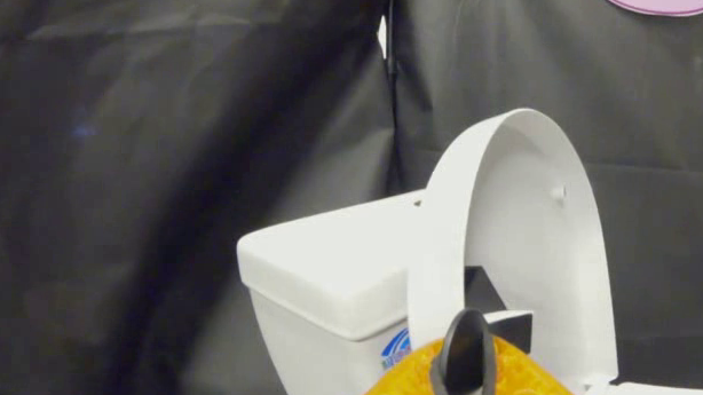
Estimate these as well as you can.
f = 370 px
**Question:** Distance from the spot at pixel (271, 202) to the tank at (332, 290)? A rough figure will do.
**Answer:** 13 in

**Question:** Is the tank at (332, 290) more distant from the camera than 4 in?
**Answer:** yes

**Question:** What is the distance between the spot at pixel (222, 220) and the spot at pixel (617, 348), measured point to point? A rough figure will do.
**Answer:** 28 in

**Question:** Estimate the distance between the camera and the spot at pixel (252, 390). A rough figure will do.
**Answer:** 15 in

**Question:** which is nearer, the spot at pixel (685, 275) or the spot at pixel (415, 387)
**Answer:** the spot at pixel (415, 387)

